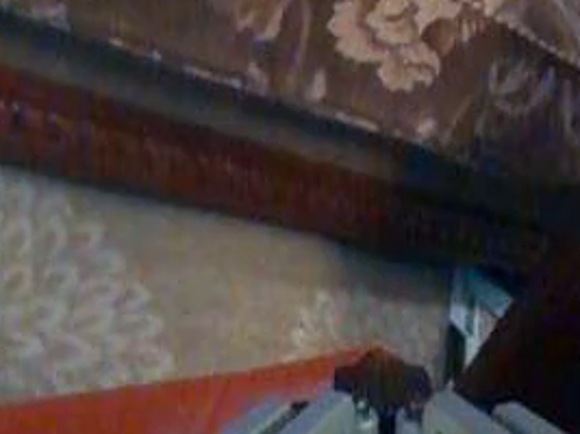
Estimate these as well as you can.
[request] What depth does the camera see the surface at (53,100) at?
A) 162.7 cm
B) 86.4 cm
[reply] B
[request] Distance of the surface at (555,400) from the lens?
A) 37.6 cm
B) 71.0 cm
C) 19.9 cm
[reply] B
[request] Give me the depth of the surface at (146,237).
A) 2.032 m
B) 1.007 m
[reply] B
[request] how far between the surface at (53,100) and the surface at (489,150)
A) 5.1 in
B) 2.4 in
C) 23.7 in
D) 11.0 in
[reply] C
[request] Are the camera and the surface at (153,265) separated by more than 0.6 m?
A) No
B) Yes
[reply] B
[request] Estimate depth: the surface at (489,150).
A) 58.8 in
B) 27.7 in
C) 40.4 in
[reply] C
